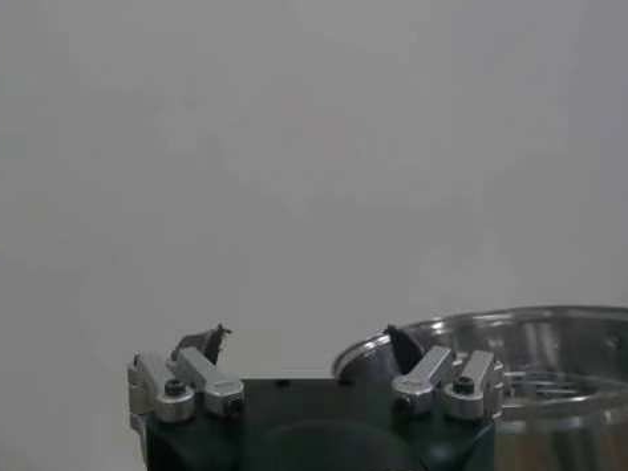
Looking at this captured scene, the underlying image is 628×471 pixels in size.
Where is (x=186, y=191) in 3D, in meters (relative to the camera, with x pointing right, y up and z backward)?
(-0.197, 0.068, -0.662)

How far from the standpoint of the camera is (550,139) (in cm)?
71.5

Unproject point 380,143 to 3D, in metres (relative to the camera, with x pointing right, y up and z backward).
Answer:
(0.102, 0.142, -0.687)

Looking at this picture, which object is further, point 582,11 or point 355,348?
point 582,11

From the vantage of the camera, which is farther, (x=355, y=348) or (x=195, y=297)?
(x=195, y=297)

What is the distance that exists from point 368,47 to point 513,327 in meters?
0.454

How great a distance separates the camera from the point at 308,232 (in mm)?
682

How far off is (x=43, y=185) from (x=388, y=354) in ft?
1.838

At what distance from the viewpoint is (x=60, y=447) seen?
0.664 meters

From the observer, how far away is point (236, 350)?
68.1 centimetres

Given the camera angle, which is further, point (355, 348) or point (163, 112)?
point (163, 112)

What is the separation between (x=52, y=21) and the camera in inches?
24.43

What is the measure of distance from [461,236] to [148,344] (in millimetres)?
520

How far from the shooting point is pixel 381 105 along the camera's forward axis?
0.686 m

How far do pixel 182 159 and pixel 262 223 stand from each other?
0.157m

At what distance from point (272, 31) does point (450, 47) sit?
27.8 cm

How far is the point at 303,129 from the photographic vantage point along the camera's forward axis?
0.676 m

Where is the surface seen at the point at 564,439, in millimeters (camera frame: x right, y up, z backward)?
(145, -118, -261)

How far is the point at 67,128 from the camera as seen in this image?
638 mm

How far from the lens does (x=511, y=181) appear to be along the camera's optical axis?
709 millimetres

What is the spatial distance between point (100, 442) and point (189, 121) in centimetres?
52.6
